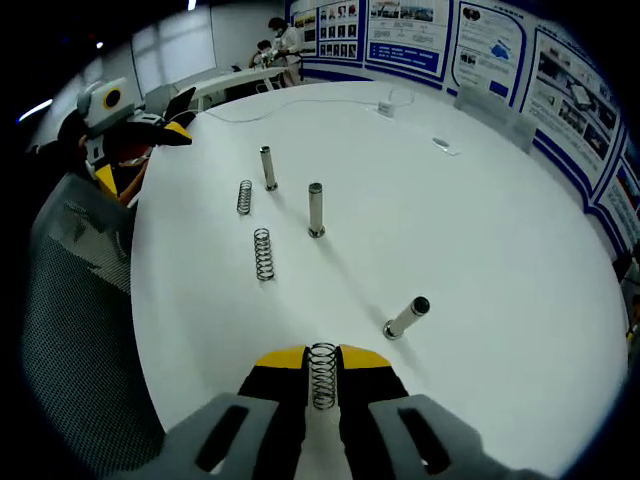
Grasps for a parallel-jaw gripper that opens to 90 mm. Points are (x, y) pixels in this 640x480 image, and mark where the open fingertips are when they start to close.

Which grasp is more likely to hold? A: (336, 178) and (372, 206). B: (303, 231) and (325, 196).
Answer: B

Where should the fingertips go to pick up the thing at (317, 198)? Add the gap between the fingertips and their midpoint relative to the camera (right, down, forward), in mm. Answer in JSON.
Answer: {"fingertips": [[306, 200], [327, 226]], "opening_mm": 39, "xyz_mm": [-8, -31, 192]}

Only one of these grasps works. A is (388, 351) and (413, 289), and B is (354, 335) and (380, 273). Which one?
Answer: A

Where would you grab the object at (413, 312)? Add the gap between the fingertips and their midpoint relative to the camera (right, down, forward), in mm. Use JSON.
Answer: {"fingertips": [[399, 289], [410, 353]], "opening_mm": 48, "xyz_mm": [56, 51, 132]}

